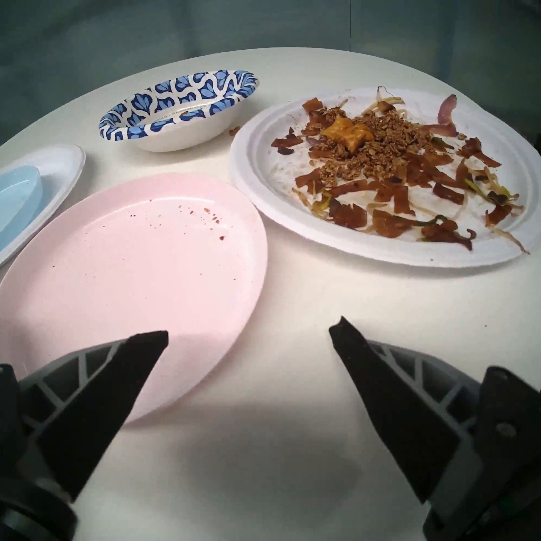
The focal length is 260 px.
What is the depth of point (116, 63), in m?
0.681
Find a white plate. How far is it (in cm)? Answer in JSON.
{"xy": [59, 164], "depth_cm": 29.5}
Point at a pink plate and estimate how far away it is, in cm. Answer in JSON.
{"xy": [161, 252], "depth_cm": 17.9}
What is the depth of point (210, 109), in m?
0.220
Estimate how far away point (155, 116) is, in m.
0.330
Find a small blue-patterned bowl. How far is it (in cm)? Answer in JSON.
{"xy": [161, 126], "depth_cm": 21.7}
